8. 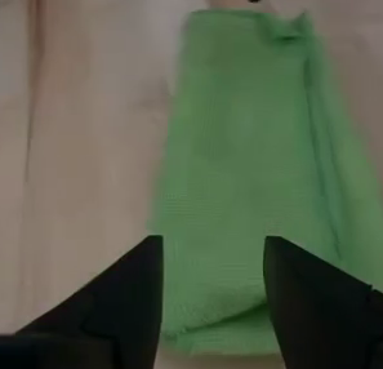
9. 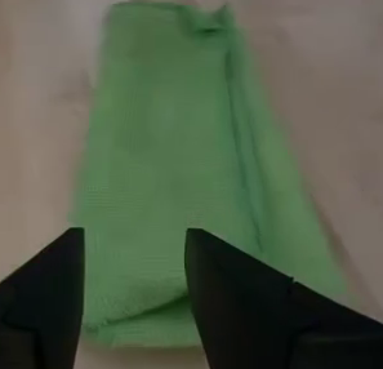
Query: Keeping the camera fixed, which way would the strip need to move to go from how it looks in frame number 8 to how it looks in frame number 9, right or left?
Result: Left
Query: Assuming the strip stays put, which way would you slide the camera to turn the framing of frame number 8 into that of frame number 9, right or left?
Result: Right
